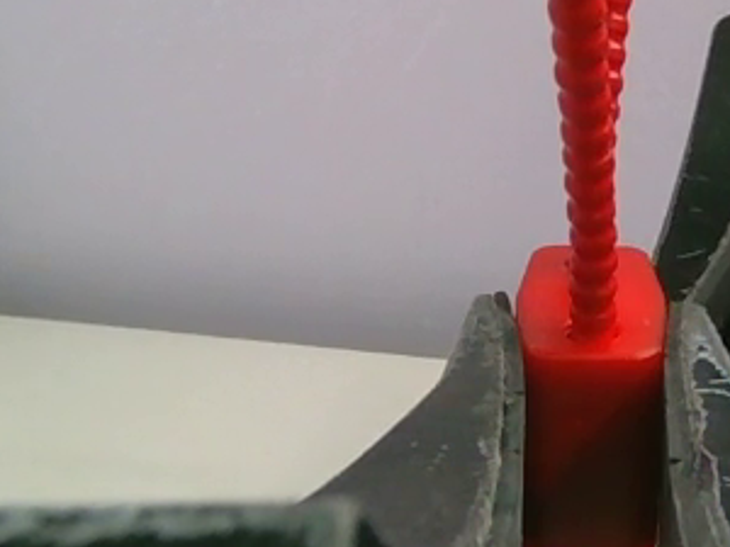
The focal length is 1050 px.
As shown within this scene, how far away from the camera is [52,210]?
84.9cm

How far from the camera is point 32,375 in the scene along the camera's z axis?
0.77 m

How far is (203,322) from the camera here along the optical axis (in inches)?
33.35

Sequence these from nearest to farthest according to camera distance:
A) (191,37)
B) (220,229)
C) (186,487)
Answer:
(186,487) < (191,37) < (220,229)

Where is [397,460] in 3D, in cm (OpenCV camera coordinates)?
(0.3, 1.6, 9.2)

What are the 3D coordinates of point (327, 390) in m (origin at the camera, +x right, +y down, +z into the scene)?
(-0.020, 0.075, 0.712)

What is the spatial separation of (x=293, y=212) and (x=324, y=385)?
13.5 cm

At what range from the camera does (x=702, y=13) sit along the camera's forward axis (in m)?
0.62

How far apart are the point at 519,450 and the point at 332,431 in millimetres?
583

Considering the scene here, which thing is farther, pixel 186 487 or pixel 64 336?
pixel 64 336

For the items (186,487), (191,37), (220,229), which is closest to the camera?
(186,487)

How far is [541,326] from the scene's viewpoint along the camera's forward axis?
0.12 m

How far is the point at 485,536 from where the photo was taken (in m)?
0.07

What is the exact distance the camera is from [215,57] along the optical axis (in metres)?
0.75

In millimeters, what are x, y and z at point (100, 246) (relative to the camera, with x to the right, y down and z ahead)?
(-188, -22, 849)

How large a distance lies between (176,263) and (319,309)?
0.369ft

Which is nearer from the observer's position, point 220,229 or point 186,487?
point 186,487

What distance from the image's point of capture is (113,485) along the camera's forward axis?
2.112ft

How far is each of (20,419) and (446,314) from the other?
27.6 cm

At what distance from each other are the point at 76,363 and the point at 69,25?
9.11 inches

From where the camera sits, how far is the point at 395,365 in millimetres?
729

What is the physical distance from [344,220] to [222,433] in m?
0.18

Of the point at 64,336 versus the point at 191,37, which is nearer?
the point at 191,37
